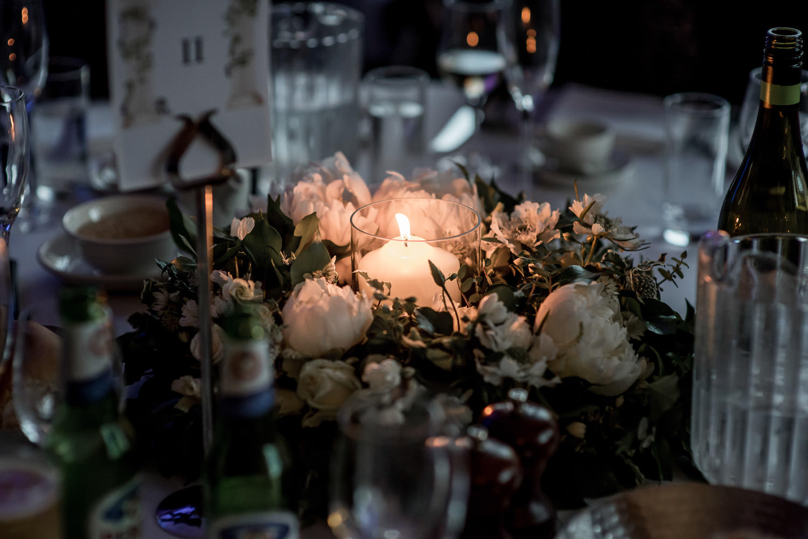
closer one (the metal stand rod, the white saucer @ x=83, y=273):
the metal stand rod
camera depth of the lit candle @ x=409, y=266:
91 centimeters
straight-line distance the white saucer @ x=83, y=273 to the small glass votive @ x=413, y=245:
42 centimeters
the tall water glass @ x=694, y=163 depth:
132 centimeters
depth of point x=404, y=275:
91 centimeters
